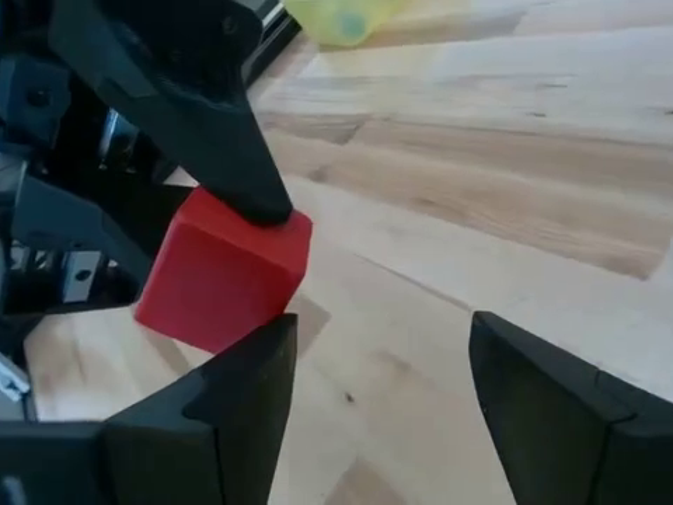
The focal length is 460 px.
the block - width: 3.0cm
camera depth of the block: 9.9cm
